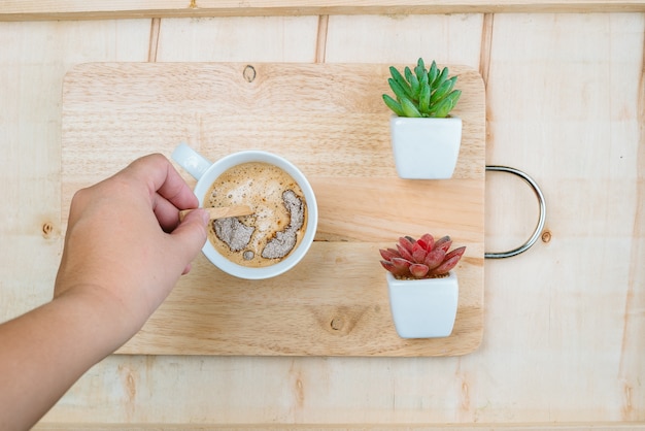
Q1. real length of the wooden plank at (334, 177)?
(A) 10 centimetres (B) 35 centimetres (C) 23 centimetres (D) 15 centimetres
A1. B

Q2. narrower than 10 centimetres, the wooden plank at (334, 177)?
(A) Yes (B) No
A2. B

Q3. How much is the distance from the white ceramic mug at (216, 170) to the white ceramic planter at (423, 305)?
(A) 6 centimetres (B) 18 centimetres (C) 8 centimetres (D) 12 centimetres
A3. B

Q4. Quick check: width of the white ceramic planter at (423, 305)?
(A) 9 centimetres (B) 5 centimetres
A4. B

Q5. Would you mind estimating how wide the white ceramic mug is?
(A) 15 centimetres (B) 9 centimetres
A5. B

